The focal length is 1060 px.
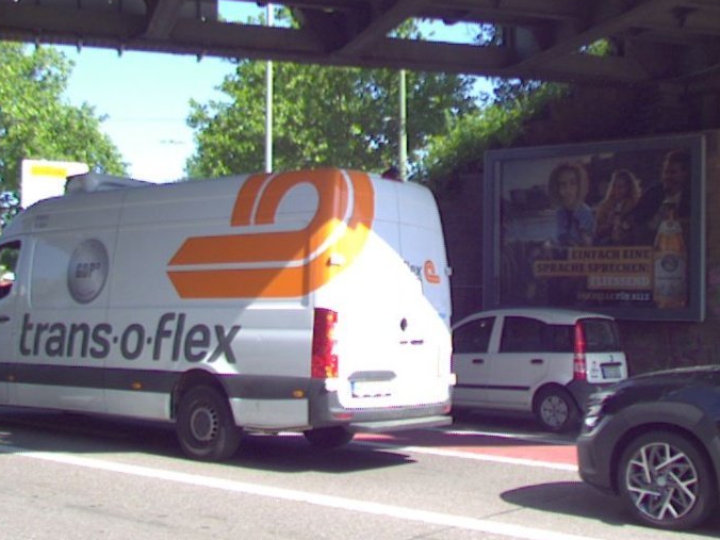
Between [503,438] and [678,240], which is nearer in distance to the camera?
[503,438]

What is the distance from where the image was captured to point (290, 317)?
9.06 metres

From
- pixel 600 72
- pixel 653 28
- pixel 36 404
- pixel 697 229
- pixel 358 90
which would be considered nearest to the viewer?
pixel 36 404

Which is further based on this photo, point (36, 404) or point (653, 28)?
point (653, 28)

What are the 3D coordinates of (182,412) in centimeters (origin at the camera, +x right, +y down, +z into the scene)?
(-163, 127, 979)

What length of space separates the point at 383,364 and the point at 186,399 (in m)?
2.11

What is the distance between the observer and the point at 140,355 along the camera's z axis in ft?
33.5

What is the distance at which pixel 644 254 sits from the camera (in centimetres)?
1673

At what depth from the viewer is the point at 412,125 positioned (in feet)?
108

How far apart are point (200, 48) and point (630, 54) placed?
23.9ft

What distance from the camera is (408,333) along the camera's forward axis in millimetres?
9505

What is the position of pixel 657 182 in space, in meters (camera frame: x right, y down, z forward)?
(4.68, -1.33, 16.64)

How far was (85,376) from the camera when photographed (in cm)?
1067

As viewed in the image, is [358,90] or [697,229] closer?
[697,229]

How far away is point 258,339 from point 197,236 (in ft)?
4.19

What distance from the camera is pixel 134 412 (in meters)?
10.3

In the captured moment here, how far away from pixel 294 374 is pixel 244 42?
26.8ft

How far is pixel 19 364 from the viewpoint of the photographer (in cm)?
1151

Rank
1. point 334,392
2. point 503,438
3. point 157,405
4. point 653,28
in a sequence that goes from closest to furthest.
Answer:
point 334,392, point 157,405, point 503,438, point 653,28

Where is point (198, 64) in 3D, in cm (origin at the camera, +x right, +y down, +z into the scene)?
(-248, -308, 1633)

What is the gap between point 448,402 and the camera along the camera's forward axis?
1002cm

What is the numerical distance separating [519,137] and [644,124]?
215 centimetres

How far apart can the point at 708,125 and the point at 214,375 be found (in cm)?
1141
